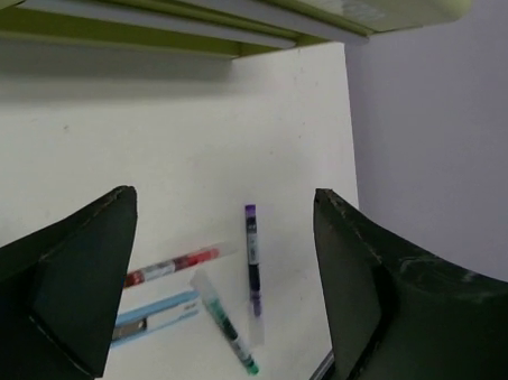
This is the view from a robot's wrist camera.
gripper advance to level with the green pen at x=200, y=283 - 3 inches
left or right from the gripper to the green pen - Left
